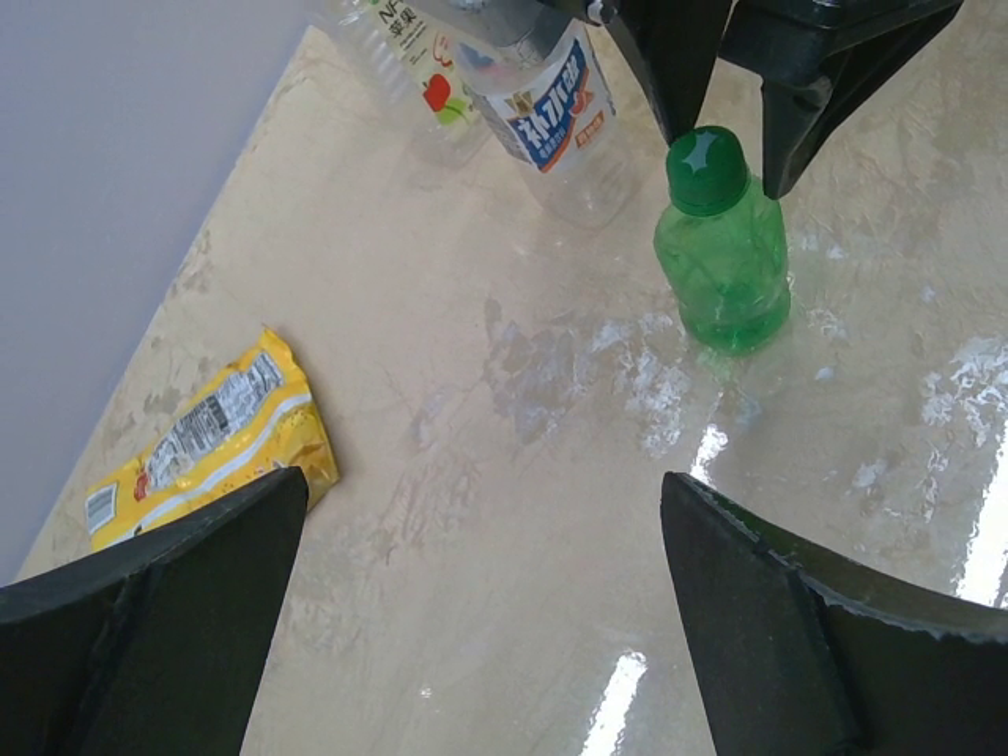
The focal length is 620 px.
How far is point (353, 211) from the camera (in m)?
0.543
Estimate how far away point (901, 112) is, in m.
0.376
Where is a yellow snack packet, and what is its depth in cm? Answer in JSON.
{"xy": [254, 421], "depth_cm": 48.7}
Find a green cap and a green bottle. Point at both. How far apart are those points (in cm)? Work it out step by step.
Green cap: pixel (704, 164), depth: about 23.8 cm
Green bottle: pixel (718, 237), depth: about 26.7 cm
Offset across the image: about 2.6 cm
Depth offset = 26.7 - 23.8 = 2.9 cm
Distance = sqrt(offset across the image^2 + depth offset^2) = sqrt(2.6^2 + 2.9^2) = 3.9 cm
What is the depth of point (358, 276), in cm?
51.5
